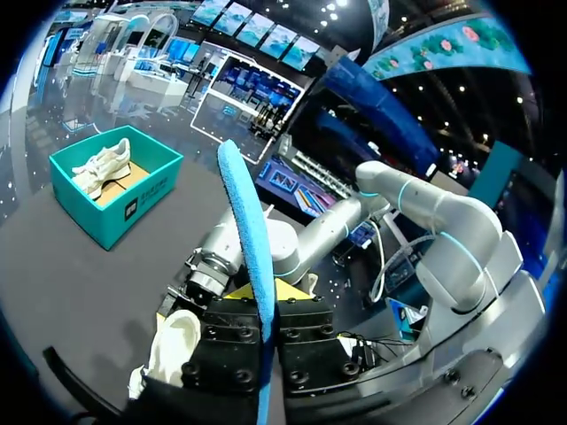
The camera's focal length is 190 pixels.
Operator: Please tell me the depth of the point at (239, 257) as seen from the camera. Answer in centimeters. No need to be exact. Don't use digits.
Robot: Thirty-nine centimetres
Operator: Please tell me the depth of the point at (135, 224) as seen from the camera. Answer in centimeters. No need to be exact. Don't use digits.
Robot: Forty-two centimetres
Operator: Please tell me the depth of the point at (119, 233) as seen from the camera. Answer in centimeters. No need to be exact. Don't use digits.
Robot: Thirty-five centimetres
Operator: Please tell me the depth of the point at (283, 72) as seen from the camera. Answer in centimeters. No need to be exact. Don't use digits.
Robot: Four hundred eighty-five centimetres
